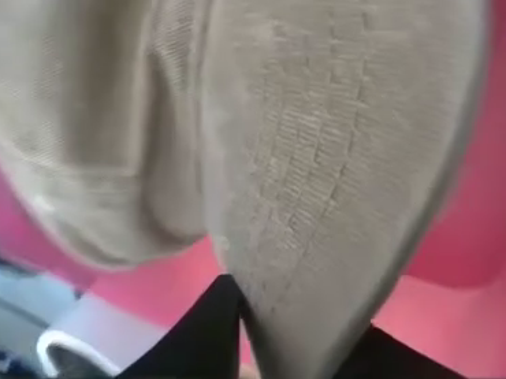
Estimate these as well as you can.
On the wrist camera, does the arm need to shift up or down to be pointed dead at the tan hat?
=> Up, as the camera sees it.
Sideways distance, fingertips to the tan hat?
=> Should be 7 mm to the left.
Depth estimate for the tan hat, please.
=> About 95 mm from the camera.
